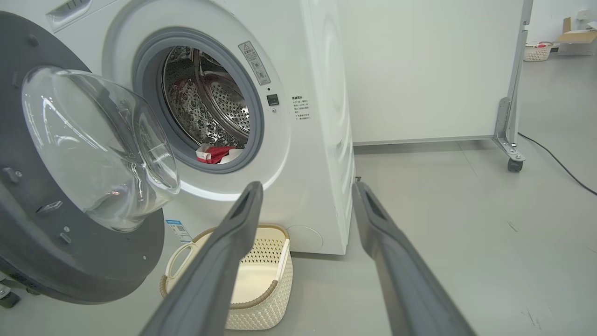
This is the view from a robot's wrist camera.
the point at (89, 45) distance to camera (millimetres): 416
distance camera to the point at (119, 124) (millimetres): 331
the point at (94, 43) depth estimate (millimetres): 412
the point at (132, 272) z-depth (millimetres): 295
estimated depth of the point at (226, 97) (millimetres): 682
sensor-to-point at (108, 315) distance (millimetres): 571
